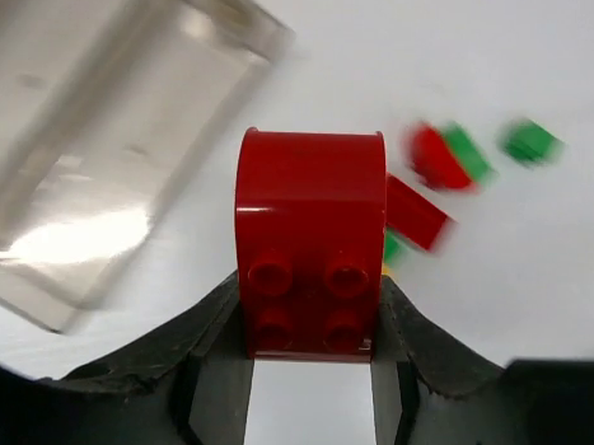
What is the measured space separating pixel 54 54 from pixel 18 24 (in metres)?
0.03

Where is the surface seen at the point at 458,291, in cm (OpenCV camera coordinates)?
(13.3, 5.7, 40.3)

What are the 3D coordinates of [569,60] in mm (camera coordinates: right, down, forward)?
(239, -143, 421)

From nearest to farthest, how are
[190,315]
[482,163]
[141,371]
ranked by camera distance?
1. [141,371]
2. [190,315]
3. [482,163]

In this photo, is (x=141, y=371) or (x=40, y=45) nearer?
(x=141, y=371)

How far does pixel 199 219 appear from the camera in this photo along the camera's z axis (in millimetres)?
363

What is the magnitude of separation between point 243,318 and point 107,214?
26.1cm

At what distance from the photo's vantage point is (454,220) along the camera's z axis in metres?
0.40

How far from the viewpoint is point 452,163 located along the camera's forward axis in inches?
14.46

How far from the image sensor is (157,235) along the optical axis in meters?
0.36

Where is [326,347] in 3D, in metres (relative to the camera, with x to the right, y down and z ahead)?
(0.007, 0.031, 0.124)

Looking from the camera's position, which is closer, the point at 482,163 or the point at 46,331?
the point at 46,331

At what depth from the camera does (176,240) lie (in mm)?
360

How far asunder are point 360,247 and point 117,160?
28.1 cm

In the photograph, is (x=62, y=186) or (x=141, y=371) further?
(x=62, y=186)

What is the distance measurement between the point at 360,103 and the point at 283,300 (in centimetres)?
29.4

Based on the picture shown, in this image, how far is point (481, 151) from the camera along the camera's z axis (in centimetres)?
40.6

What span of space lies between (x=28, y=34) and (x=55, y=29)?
17 mm

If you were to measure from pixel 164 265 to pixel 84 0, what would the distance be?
0.19 m

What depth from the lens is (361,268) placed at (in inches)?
4.32

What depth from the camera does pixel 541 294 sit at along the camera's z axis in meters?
0.42

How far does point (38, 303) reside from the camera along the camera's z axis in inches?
13.54

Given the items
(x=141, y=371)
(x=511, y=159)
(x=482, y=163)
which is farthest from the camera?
(x=511, y=159)
